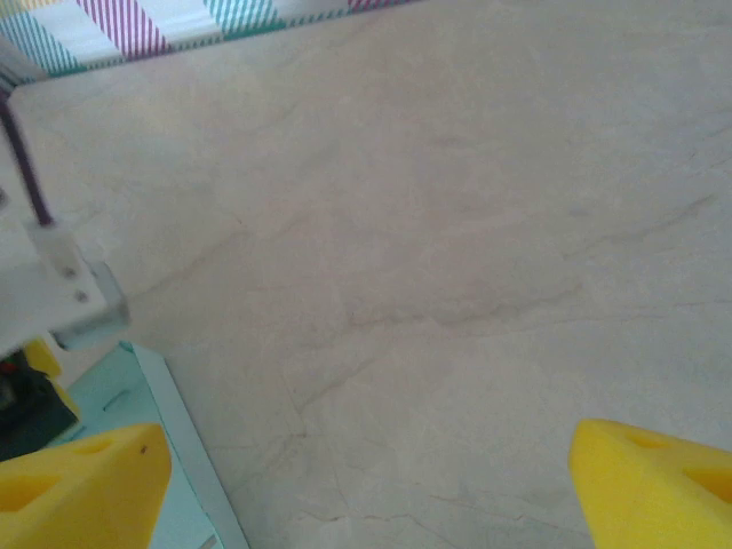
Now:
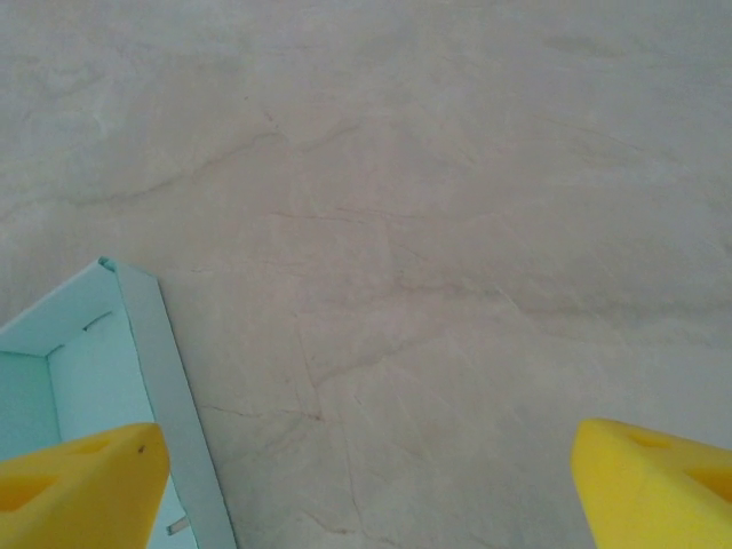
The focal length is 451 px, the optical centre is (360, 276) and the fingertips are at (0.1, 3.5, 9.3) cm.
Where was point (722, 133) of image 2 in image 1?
[547, 184]
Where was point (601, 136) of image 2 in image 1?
[474, 198]
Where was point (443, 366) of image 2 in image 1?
[392, 375]
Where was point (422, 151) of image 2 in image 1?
[355, 227]
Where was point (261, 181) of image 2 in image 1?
[238, 268]
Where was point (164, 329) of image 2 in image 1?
[174, 394]
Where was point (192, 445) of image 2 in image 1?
[208, 481]
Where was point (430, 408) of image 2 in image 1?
[387, 408]
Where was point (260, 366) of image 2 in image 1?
[254, 407]
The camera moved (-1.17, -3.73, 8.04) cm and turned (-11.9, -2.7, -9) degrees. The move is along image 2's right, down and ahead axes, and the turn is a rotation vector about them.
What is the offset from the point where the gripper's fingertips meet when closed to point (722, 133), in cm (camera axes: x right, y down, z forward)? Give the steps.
Same point in image 1: (547, 184)
Lens distortion: small
Without the rotation = (547, 184) rotated by (11.9, 2.7, 9) degrees = (606, 113)
Disparity in x = 606 - 722 = -116 px
Pixels from centre = 606 - 360 = 246 px
Depth = (focal length * move right - pixels from centre * move ahead) / disparity = (451 * (-1.17) - 246 * 8.04) / (-116) = (-527.67 - 1977.84) / (-116) = -2505.51 / (-116) = 21.6 cm
Right of the camera ≈ 17.5 cm
Down from the camera ≈ -6.9 cm
From the fingertips = (right, down, depth) - fingertips = (17.5, -6.9, 21.6) - (0.1, 3.5, 9.3) = (17.4, -10.4, 12.3) cm
Is that point where the fingertips would close? no
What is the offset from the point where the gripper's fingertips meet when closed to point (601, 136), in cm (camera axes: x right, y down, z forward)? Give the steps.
Same point in image 1: (474, 198)
Lens distortion: small
Without the rotation = (474, 198) rotated by (11.9, 2.7, 9) degrees = (523, 117)
Disparity in x = 523 - 601 = -78 px
Pixels from centre = 523 - 360 = 163 px
Depth = (focal length * move right - pixels from centre * move ahead) / disparity = (451 * (-1.17) - 163 * 8.04) / (-78) = (-527.67 - 1310.52) / (-78) = -1838.19 / (-78) = 23.6 cm
Right of the camera = (x - centre x) * depth / focal length = (601 - 360) * 23.6 / 451 = 12.6 cm
Down from the camera = (y - centre y) * depth / focal length = (136 - 276) * 23.6 / 451 = -7.3 cm
From the fingertips = (right, down, depth) - fingertips = (12.6, -7.3, 23.6) - (0.1, 3.5, 9.3) = (12.5, -10.8, 14.3) cm
Is that point where the fingertips would close? no
